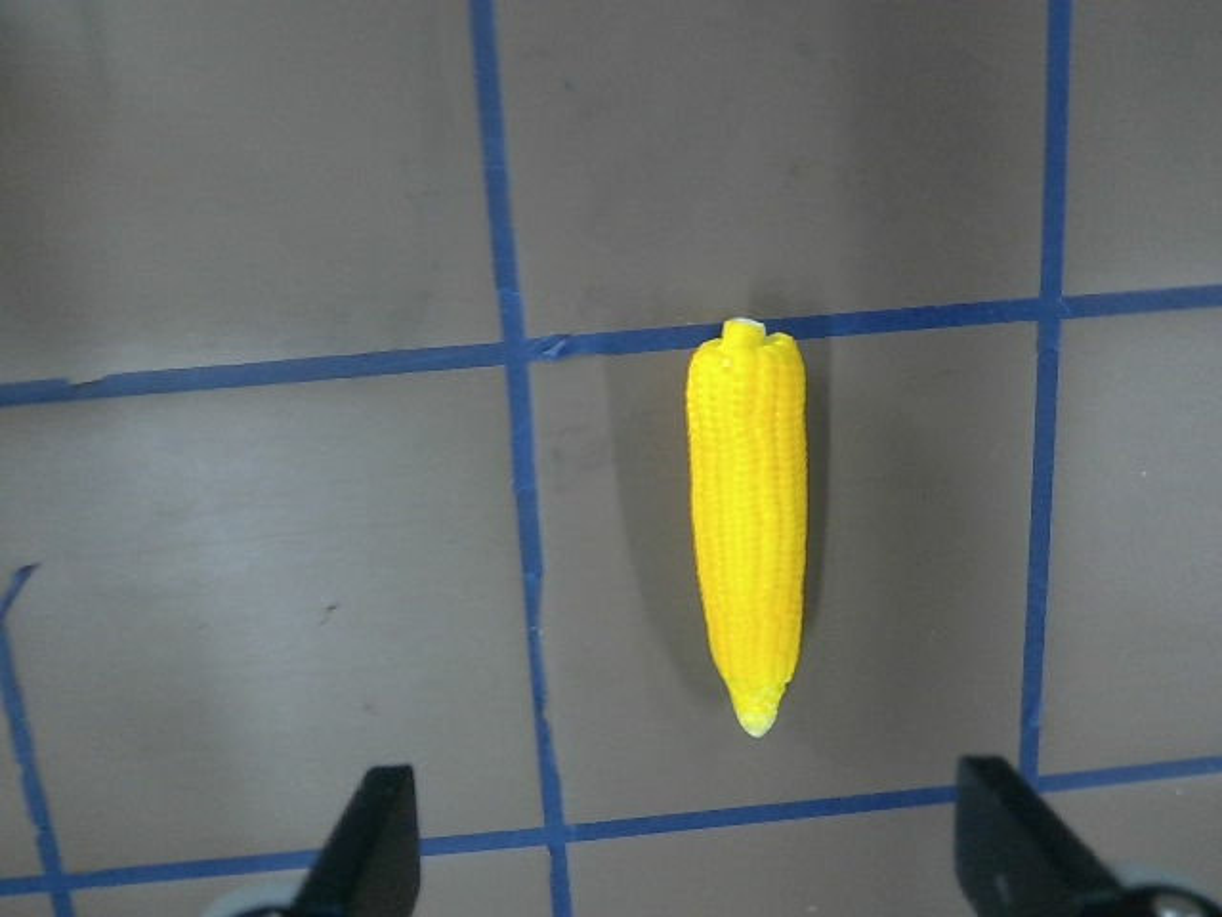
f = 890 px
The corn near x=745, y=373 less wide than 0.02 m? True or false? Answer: False
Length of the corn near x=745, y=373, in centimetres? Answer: around 18.6 cm
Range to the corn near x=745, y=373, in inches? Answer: I'd estimate 13.5 in.
